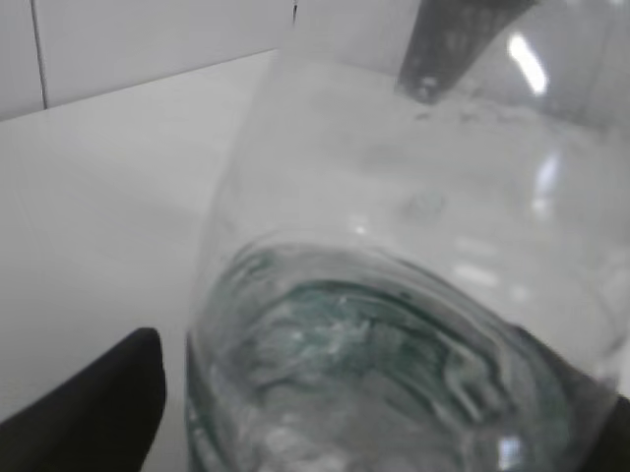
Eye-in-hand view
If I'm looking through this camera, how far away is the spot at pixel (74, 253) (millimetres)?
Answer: 197
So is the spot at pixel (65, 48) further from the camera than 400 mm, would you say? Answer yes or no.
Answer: No.
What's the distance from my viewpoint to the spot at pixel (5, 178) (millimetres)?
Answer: 236
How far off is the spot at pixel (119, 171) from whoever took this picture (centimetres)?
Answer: 26.1
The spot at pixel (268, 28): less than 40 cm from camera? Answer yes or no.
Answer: No.
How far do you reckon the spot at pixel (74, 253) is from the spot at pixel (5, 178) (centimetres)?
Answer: 7.3
